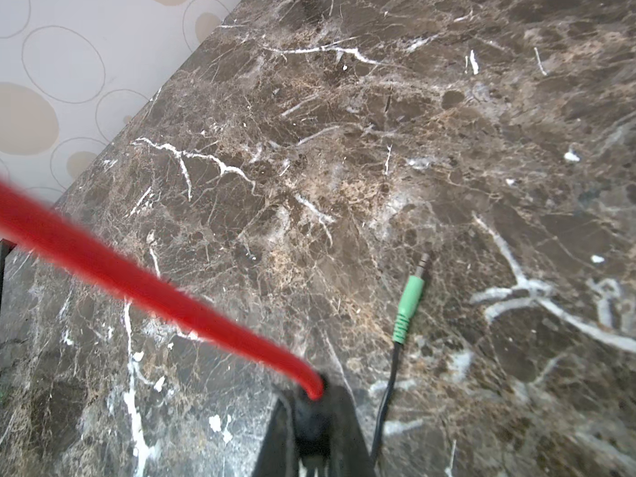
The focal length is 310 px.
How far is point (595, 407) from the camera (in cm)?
11.9
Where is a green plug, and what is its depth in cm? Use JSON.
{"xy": [412, 291], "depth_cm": 16.9}
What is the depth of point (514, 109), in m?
0.195
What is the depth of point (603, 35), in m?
0.190
